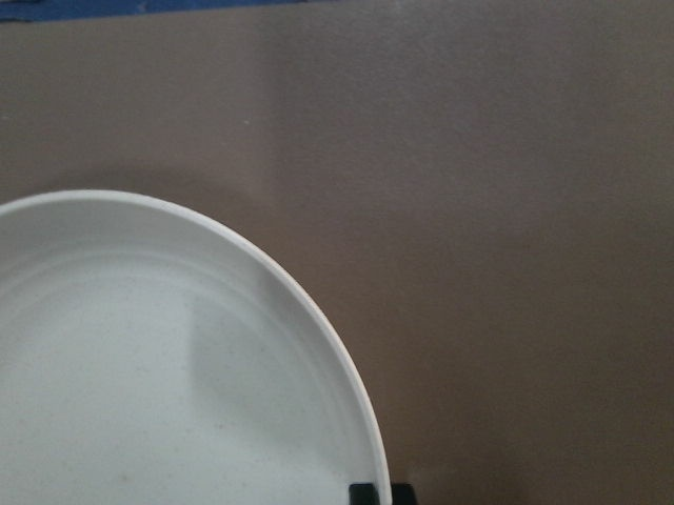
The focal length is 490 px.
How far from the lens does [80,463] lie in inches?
6.88

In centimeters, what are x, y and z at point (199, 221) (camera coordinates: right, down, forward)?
(-4.5, -1.0, 15.8)

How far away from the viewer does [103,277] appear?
17.2cm

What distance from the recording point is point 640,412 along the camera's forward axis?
0.162 meters

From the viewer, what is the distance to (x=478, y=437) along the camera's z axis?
6.61 inches

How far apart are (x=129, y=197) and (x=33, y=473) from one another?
0.109 metres

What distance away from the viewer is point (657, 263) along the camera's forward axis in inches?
6.32

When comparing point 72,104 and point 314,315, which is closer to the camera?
point 314,315

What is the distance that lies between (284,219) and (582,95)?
0.110 meters

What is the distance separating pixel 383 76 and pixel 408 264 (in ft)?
0.219

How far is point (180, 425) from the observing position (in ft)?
0.566

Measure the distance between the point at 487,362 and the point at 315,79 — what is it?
0.381ft

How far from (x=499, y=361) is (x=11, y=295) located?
0.570 feet

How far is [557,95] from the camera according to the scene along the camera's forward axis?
0.164 m

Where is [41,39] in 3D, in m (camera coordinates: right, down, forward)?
(-0.114, -0.081, 0.186)

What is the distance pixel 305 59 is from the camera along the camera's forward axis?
17.4 cm

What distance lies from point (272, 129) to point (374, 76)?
0.041 m

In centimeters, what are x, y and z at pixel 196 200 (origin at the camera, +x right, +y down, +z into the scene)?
(-5.2, -1.9, 17.9)

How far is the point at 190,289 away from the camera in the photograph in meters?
0.170
